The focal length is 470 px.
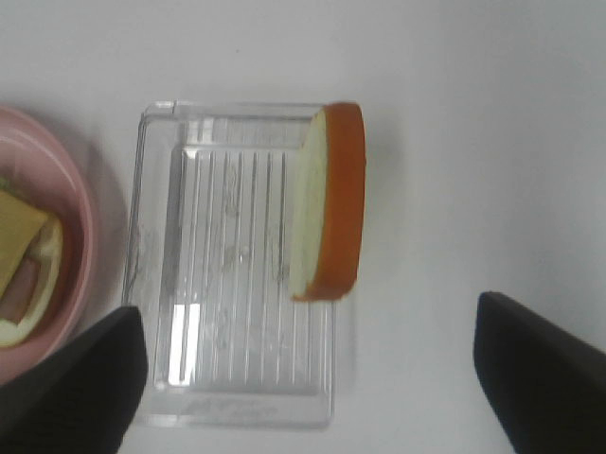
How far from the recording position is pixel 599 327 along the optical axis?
32.9 centimetres

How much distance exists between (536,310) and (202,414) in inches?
9.53

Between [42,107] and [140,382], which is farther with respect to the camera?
[42,107]

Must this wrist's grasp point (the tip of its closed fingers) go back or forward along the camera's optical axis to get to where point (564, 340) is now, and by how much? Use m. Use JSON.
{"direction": "back", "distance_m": 0.028}

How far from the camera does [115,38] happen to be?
0.374 meters

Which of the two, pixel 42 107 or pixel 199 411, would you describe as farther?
pixel 42 107

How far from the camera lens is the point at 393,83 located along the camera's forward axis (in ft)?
1.187

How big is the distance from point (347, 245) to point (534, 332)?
0.385 ft

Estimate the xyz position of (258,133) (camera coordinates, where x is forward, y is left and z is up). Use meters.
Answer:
(0.347, 0.033, 0.056)

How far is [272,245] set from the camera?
344 mm

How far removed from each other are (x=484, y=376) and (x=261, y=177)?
0.842 feet

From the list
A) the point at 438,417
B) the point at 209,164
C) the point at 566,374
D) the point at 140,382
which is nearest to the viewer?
the point at 566,374

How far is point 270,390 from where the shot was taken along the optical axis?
12.92 inches

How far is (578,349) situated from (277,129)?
265 mm

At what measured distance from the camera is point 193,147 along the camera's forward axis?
35.7cm

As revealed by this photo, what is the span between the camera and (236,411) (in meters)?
0.327

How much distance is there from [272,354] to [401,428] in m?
0.100

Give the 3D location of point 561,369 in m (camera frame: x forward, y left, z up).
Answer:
(0.086, -0.046, -0.029)

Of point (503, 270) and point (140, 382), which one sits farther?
point (503, 270)

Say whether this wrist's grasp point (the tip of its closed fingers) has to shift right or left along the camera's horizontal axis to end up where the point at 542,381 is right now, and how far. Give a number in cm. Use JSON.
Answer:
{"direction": "right", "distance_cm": 4.6}

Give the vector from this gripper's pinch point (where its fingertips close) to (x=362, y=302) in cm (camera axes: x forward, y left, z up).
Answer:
(21.6, -4.2, -3.4)

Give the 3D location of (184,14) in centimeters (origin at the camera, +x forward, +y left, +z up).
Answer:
(37.6, 9.4, 15.4)

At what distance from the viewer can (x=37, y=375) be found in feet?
0.280

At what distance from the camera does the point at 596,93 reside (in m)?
0.356

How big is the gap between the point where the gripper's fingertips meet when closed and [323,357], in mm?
223

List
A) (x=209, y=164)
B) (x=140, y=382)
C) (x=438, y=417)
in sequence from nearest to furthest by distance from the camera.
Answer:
(x=140, y=382) → (x=438, y=417) → (x=209, y=164)

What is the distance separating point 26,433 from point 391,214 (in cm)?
29.6
